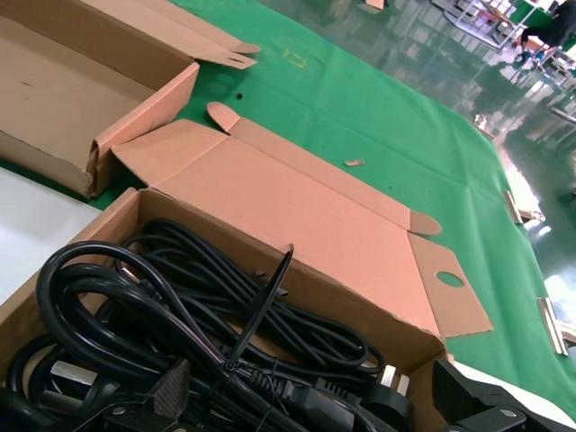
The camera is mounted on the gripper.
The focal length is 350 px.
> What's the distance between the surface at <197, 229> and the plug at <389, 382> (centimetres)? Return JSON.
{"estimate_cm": 16.8}
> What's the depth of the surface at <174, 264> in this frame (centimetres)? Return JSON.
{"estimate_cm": 24.4}
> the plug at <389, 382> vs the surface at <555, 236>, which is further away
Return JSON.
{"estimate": "surface at <555, 236>"}
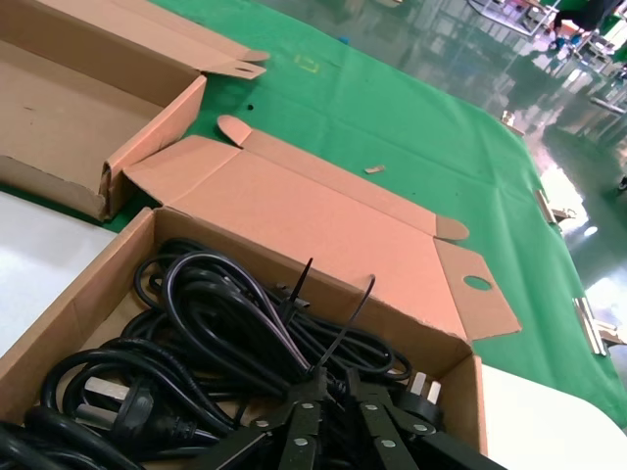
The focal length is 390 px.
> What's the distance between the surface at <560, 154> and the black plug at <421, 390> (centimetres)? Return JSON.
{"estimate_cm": 384.2}
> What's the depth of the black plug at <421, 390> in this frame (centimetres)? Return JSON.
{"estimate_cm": 25.5}
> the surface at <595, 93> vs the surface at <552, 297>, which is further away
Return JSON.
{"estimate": "surface at <595, 93>"}
